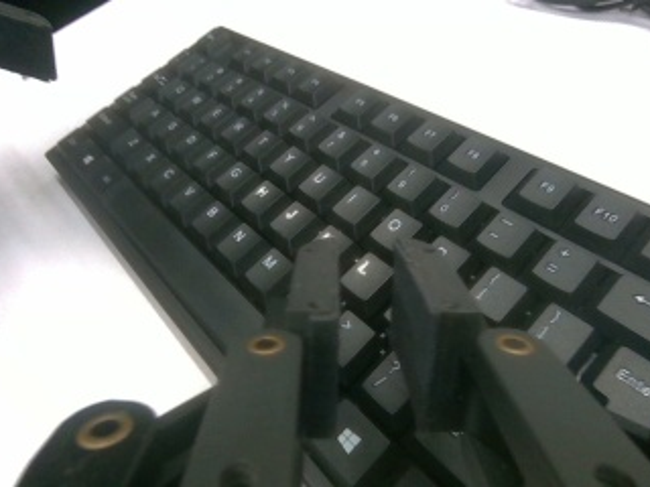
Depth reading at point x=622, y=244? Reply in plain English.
The camera is 12.5 cm from point x=622, y=244.

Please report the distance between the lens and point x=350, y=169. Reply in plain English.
Approximately 16.9 cm.

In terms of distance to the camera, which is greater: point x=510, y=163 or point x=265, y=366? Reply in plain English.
Point x=510, y=163 is the farther one.

